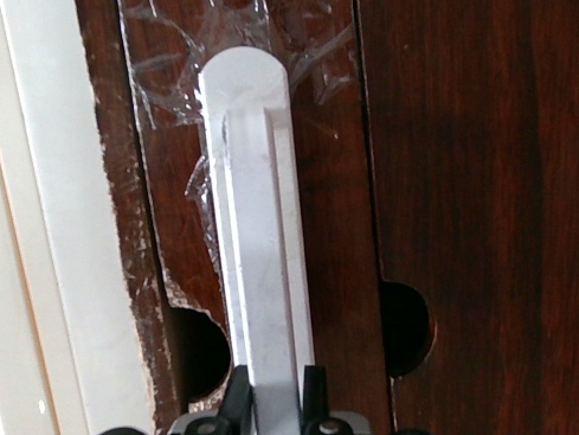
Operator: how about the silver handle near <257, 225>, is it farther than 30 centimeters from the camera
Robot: no
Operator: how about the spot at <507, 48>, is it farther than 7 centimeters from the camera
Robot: yes
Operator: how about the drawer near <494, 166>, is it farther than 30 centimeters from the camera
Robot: no
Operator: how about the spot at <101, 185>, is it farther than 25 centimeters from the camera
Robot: no
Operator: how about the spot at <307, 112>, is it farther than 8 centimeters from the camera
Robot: yes
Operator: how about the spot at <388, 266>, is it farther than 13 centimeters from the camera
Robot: yes
